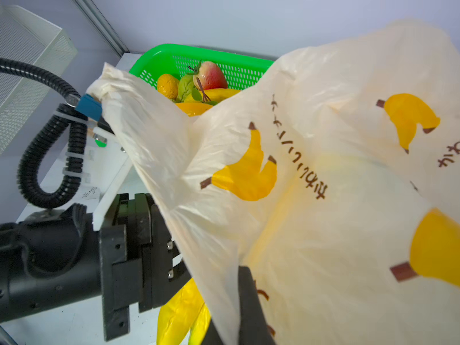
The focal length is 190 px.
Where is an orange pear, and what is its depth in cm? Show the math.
Pixel: (168, 85)
Edges: (158, 79), (178, 92)
Span in pixels = √((178 − 158)² + (92 − 79)²) = 24 px
Actual span ≈ 5.4 cm
Distance = focal length × actual span / span in pixels = 190 × 5.4 / 24 = 42.8 cm
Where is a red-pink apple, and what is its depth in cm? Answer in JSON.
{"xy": [210, 75], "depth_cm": 38.6}
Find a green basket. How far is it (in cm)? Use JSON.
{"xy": [172, 57], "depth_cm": 45.4}
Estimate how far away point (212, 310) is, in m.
0.066
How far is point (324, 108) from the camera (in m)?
0.171
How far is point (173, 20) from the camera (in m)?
0.491
